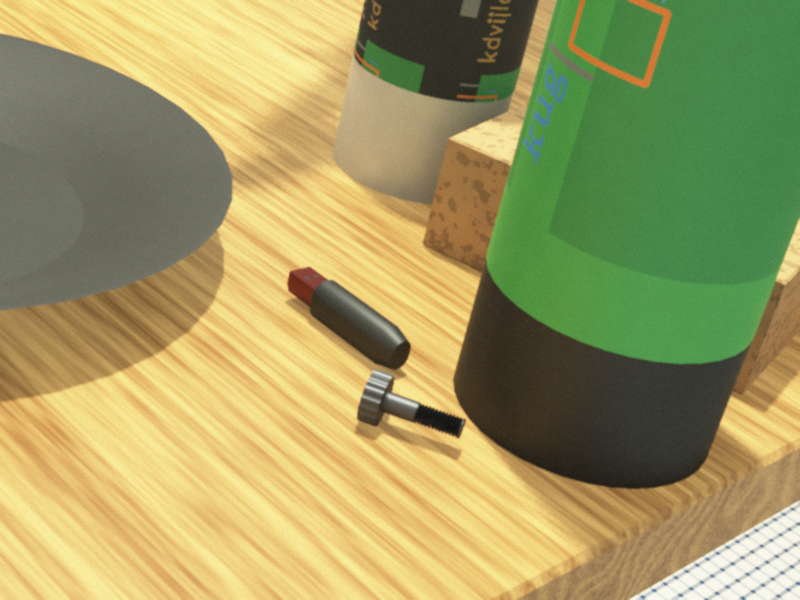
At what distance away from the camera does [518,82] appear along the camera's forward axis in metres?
0.657

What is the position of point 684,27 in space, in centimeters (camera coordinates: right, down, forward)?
(6.4, -6.2, 32.7)

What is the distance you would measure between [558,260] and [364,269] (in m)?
0.113

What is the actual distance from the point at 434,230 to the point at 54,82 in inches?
5.53

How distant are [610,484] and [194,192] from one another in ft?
0.508

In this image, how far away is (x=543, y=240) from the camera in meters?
0.365

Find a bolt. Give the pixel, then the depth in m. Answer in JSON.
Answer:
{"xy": [402, 407], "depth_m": 0.381}

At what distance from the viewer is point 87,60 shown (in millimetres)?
504

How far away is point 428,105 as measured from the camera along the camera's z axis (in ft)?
1.642

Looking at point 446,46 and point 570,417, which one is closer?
point 570,417

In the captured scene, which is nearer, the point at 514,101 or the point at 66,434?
the point at 66,434

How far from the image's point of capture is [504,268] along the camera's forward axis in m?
0.380

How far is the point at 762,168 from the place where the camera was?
34.4 cm

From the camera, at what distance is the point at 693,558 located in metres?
0.410

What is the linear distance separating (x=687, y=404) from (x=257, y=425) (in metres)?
0.112

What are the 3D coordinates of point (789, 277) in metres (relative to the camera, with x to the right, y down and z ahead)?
(0.116, -0.007, 0.430)

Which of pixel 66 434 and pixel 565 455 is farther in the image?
pixel 565 455

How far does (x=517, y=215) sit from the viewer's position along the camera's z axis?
0.374 metres
